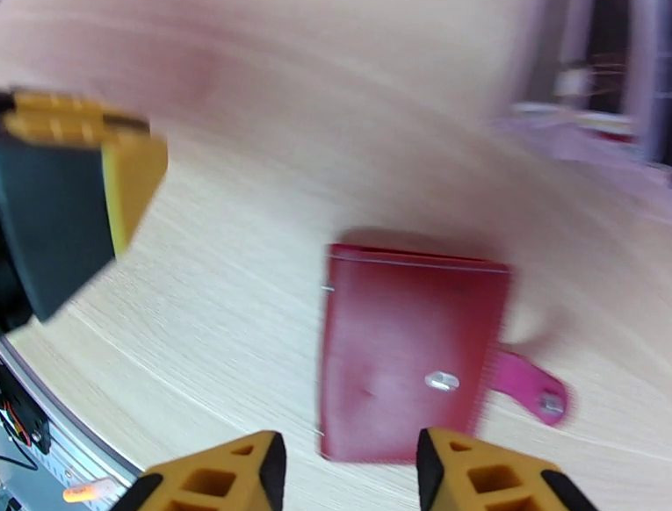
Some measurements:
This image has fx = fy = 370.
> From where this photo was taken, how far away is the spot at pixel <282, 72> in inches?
Depth: 5.8 inches.
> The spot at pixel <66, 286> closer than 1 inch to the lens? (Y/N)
N
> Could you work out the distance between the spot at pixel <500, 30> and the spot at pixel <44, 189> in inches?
Best guess: 7.1 inches.
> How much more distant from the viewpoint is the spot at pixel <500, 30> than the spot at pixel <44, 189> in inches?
That's about 2.4 inches.
